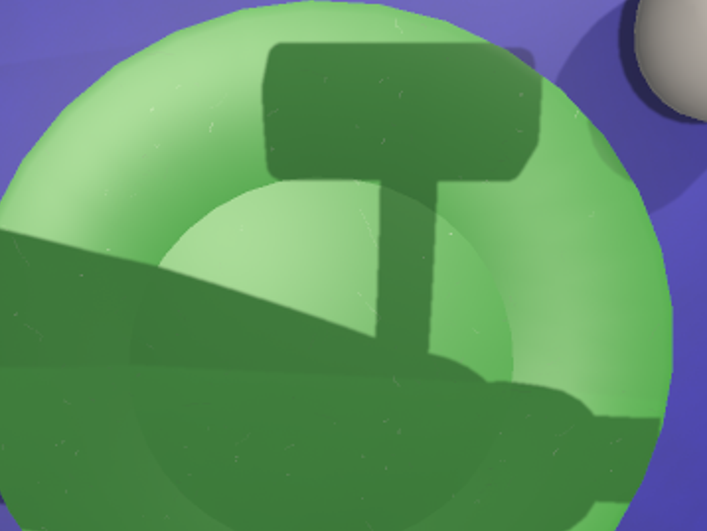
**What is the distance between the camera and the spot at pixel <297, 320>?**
About 22.4 centimetres.

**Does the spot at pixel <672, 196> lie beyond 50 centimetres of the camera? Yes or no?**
no

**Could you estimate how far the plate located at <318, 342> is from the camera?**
Maybe 22.5 centimetres.

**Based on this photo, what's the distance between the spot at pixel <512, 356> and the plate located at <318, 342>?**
Estimated: 6.7 centimetres.

